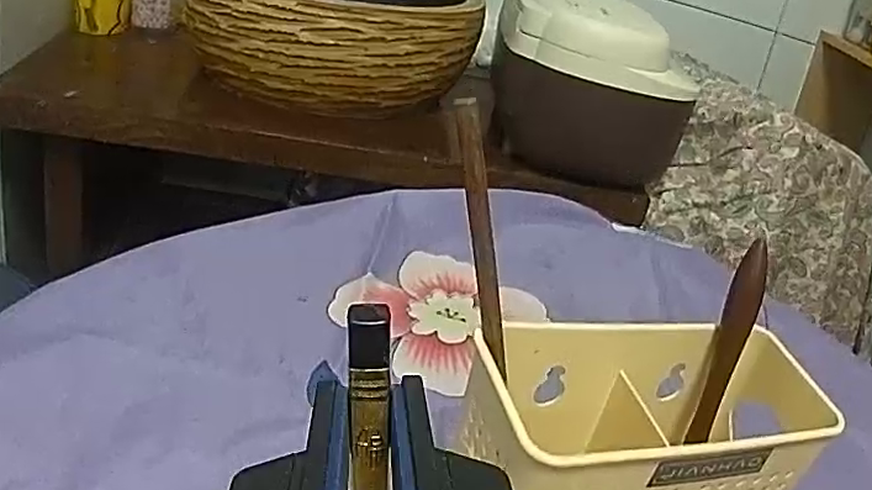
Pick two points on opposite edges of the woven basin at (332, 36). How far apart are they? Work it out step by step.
Real size ≈ 35.5 cm
Edges: (180, 9), (471, 58)
Apparent size = √((471 - 180)² + (58 - 9)²) = 295 px
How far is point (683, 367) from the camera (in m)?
0.298
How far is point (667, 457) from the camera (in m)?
0.221
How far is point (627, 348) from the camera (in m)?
0.288
